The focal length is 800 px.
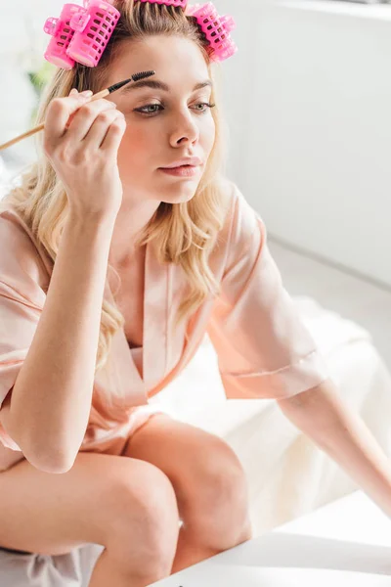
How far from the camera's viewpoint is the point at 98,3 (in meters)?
0.95

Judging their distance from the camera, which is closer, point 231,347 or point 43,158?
point 43,158

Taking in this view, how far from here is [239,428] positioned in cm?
144

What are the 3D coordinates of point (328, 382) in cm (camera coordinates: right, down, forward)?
(21, 14, 122)

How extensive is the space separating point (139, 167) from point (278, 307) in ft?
1.12

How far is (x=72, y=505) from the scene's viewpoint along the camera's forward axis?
1.03m

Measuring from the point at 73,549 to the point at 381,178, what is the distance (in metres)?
1.83

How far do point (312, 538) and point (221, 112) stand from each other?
0.63 m

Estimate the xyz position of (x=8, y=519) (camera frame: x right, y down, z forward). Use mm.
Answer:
(-251, 303, 1067)

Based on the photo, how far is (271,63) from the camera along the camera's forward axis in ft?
9.32

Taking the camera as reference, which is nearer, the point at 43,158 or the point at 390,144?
the point at 43,158

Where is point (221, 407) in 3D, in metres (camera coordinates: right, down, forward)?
(0.05, 0.21, 1.45)

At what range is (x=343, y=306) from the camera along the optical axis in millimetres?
2557

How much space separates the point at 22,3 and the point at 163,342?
1.71 metres

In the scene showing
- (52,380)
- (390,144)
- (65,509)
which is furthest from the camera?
(390,144)

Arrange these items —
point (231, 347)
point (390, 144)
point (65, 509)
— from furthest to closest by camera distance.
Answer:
1. point (390, 144)
2. point (231, 347)
3. point (65, 509)

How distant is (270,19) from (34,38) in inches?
33.1

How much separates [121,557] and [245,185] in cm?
225

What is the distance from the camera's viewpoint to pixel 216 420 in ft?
4.68

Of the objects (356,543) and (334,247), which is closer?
(356,543)

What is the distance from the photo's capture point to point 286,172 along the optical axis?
2916 mm

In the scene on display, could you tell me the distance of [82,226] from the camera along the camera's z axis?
32.1 inches

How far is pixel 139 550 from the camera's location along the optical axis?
1023mm
